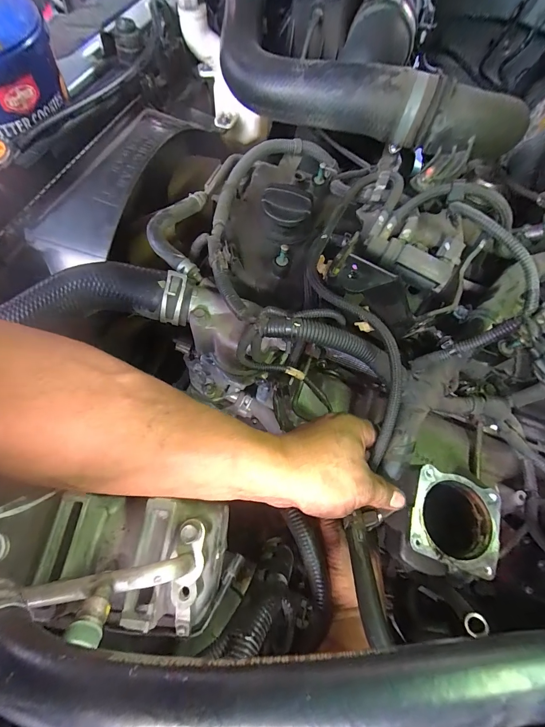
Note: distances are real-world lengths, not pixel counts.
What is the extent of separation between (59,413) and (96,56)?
59.8 centimetres

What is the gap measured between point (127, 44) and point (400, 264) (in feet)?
1.707

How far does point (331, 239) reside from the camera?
1.179 ft

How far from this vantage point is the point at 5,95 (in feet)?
1.113

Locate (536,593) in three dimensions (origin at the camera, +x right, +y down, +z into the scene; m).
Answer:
(0.267, 0.233, 0.316)

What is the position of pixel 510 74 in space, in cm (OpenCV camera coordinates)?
(51.4, -62.2, 69.2)

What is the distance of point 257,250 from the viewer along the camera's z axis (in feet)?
1.132

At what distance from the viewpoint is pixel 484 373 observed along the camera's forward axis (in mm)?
330

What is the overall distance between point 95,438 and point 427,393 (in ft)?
0.885

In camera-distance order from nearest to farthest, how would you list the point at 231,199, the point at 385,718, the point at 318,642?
the point at 385,718, the point at 318,642, the point at 231,199

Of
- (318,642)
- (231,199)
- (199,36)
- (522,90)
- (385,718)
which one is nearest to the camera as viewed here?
(385,718)

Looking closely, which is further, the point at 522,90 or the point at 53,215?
the point at 522,90

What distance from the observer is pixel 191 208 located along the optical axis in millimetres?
369

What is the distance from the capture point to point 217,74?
1.659 feet

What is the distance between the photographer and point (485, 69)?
0.702m

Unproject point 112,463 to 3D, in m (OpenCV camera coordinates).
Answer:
(-0.101, 0.063, 0.196)

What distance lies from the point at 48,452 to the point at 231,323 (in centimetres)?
17.9

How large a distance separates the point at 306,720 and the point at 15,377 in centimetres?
20.4

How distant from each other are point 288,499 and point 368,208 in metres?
0.306

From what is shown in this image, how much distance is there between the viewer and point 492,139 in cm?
34.0

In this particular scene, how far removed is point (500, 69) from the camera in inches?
27.28

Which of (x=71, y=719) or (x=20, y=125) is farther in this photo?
(x=20, y=125)

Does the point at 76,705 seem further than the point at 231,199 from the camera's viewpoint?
No
